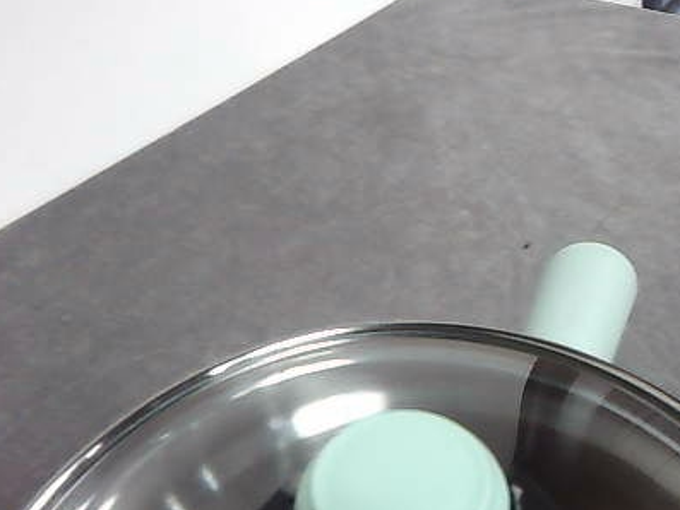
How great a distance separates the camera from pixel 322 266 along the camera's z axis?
1.502 ft

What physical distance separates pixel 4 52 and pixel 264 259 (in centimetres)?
19.1

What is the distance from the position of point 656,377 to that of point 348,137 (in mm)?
289

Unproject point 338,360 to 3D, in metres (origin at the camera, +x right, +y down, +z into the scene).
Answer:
(0.000, 0.027, 0.201)

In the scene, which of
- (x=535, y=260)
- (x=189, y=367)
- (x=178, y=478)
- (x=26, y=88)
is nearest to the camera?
(x=178, y=478)

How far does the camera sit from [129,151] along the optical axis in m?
0.574

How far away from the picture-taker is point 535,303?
0.248 m

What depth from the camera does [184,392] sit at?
19.0 centimetres

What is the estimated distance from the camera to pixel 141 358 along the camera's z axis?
16.08 inches

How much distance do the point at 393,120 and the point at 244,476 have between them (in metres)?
0.431

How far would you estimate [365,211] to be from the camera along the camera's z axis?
1.630 ft

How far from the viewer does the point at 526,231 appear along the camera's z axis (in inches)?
18.39

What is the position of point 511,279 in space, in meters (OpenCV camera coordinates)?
(0.097, 0.014, 0.434)

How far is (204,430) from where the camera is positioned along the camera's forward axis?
18.8cm

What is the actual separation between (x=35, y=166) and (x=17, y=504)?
0.809ft

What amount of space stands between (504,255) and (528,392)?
270 millimetres

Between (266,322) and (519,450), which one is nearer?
(519,450)

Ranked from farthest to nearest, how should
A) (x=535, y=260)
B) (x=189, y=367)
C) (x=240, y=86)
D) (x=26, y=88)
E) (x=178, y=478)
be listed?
(x=240, y=86), (x=26, y=88), (x=535, y=260), (x=189, y=367), (x=178, y=478)

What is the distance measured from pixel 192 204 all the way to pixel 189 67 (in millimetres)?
127

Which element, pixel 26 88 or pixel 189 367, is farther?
pixel 26 88

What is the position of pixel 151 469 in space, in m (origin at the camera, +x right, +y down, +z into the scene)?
(-0.043, 0.049, 0.180)

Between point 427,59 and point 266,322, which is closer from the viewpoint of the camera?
point 266,322

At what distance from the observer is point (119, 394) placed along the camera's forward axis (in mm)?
389
